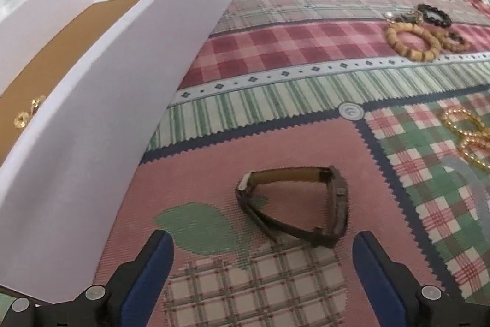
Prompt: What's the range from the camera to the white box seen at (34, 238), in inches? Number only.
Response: 4.2

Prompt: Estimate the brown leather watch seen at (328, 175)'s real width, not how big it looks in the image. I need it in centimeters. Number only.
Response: 4.4

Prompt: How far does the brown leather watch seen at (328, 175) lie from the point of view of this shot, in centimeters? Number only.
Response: 18.0

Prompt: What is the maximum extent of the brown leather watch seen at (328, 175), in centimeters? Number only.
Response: 6.8

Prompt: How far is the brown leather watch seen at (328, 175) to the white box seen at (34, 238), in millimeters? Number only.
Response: 177

